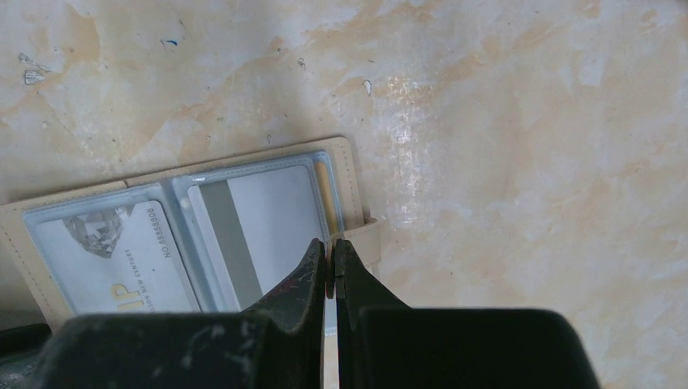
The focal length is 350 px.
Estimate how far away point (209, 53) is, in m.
0.146
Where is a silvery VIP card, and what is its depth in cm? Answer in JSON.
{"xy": [113, 259], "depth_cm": 16.4}
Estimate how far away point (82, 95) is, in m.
0.146
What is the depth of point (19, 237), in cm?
16.0
